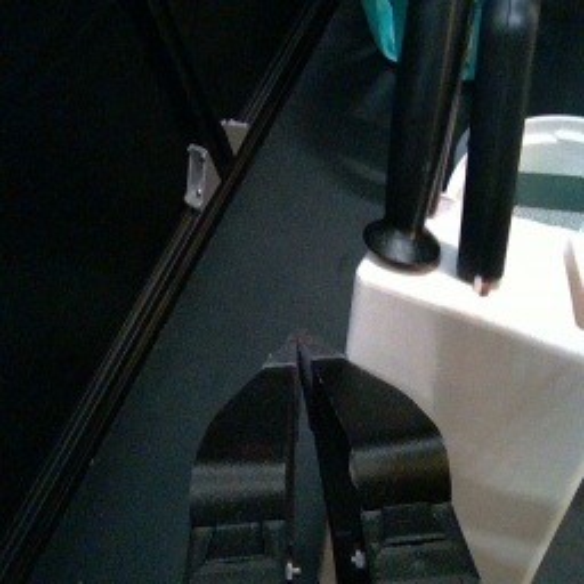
* **distance from camera to pixel (58, 471):** 255 mm
* **pixel (402, 507) distance to camera:** 71 mm
* **distance from pixel (343, 302) to pixel (65, 135):** 202 mm
* **real distance pixel (99, 548) to pixel (58, 471):** 55 mm
